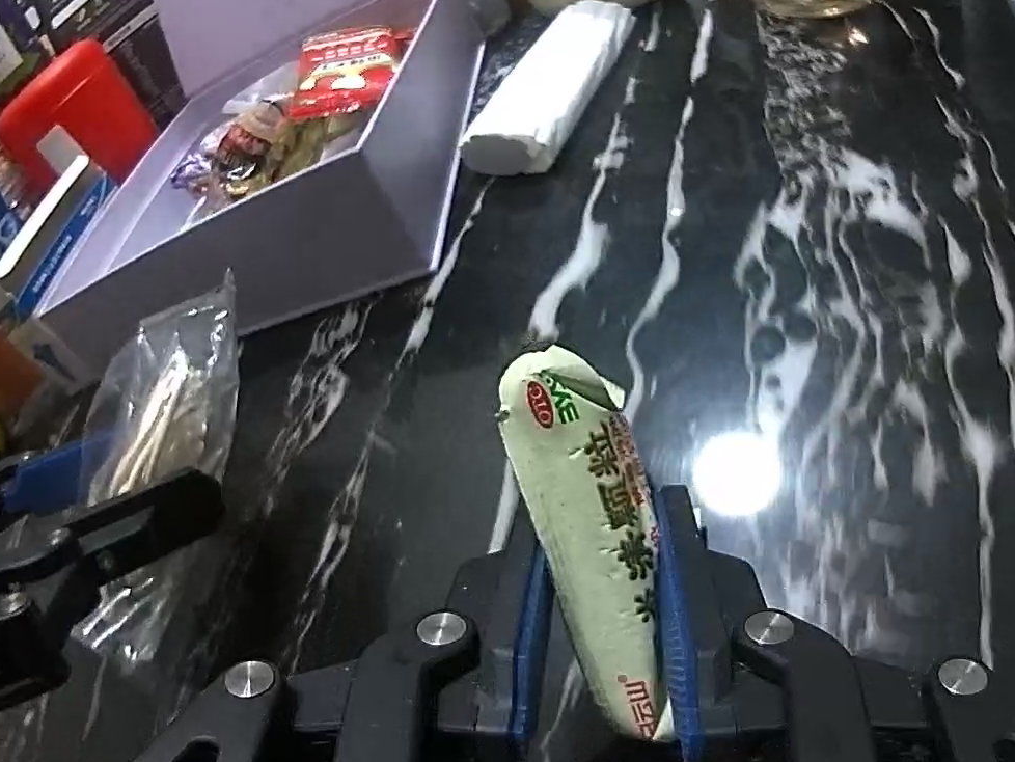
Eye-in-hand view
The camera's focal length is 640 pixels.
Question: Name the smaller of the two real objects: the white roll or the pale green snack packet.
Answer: The pale green snack packet

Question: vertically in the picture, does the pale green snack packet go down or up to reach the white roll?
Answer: Up

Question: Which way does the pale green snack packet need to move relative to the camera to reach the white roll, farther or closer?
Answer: Farther

